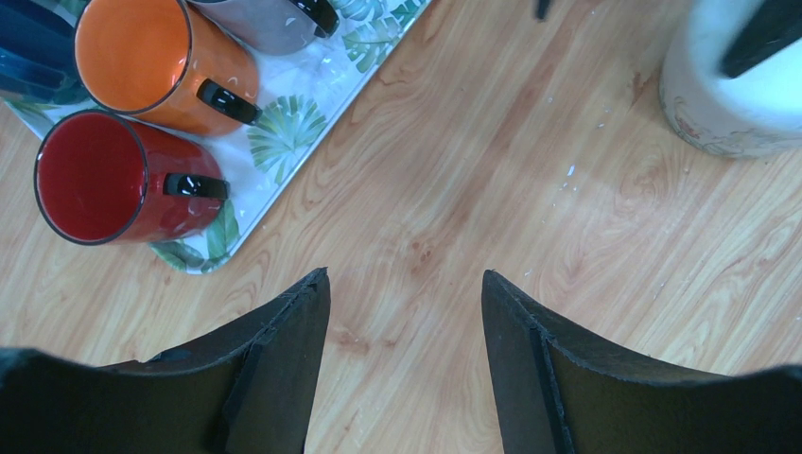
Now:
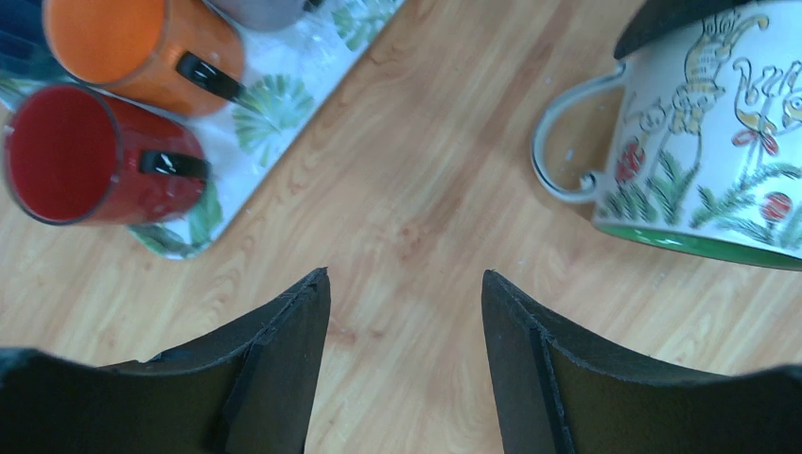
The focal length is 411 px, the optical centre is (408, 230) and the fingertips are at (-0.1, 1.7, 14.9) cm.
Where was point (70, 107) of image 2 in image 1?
[98, 133]
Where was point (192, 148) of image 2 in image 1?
[210, 167]
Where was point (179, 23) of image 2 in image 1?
[200, 52]
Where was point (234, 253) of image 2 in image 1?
[250, 267]
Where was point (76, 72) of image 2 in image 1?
[104, 100]
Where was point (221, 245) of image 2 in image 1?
[238, 259]
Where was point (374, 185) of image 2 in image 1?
[385, 201]
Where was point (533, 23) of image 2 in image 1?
[536, 45]
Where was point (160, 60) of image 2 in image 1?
[183, 87]
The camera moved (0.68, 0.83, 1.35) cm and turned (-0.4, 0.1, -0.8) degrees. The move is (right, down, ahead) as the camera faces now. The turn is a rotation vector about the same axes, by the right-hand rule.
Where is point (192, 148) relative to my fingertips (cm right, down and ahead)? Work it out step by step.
Match in image 1: (210, 167)
Lens distortion: small
With the camera's turn undone = (210, 167) rotated by (0.4, -0.1, 0.8) degrees = (210, 161)
Shift in x = 210 - 192 = 18 px
Pixels from centre = 210 - 408 = -198 px
Depth = (focal length * move right - pixels from centre * move ahead) / shift = (411 * 0.68 - (-198) * 1.35) / 18 = (279.48 - (-267.3)) / 18 = 546.78 / 18 = 30.4 cm
Right of the camera ~ -16.2 cm
Down from the camera ~ -6.2 cm
Offset = (right, down, depth) - fingertips = (-16.2, -6.2, 30.4) - (-0.1, 1.7, 14.9) = (-16.1, -7.9, 15.5) cm
Between the fingers? no
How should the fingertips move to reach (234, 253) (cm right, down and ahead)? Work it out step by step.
Match in image 1: (250, 267)
Lens distortion: small
With the camera's turn undone = (250, 267) rotated by (0.4, -0.1, 0.8) degrees = (249, 262)
Shift in x = 249 - 234 = 15 px
Pixels from centre = 249 - 408 = -159 px
Depth = (focal length * move right - pixels from centre * move ahead) / shift = (411 * 0.68 - (-159) * 1.35) / 15 = (279.48 - (-214.65)) / 15 = 494.13 / 15 = 32.9 cm
Right of the camera = (x - centre x) * depth / focal length = (234 - 408) * 32.9 / 411 = -13.9 cm
Down from the camera = (y - centre y) * depth / focal length = (253 - 230) * 32.9 / 411 = 1.8 cm
Offset = (right, down, depth) - fingertips = (-13.9, 1.8, 32.9) - (-0.1, 1.7, 14.9) = (-13.8, 0.1, 18.0) cm
Between the fingers? no
